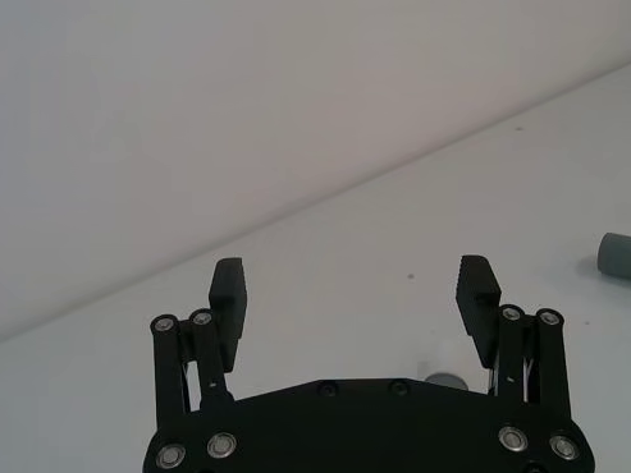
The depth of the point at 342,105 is 49 cm.
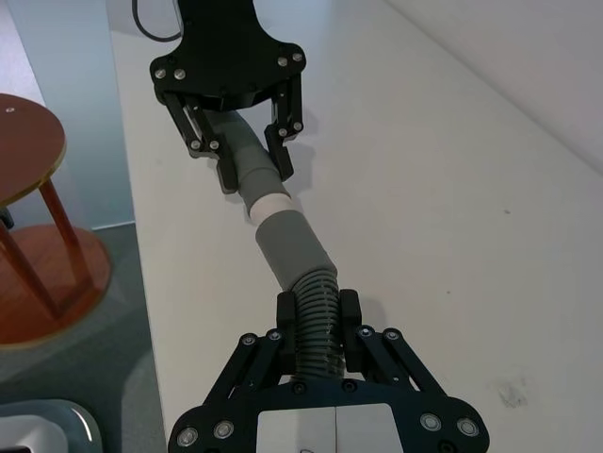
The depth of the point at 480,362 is 25 cm.
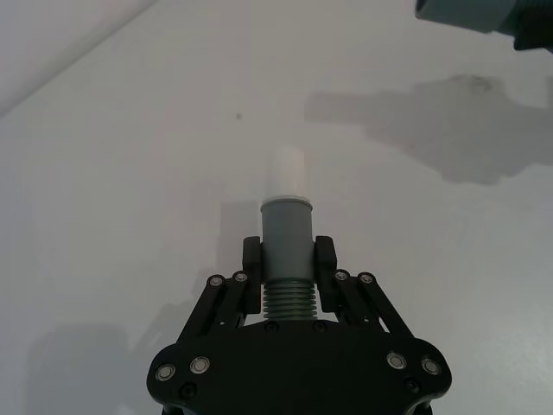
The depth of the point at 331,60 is 28 cm.
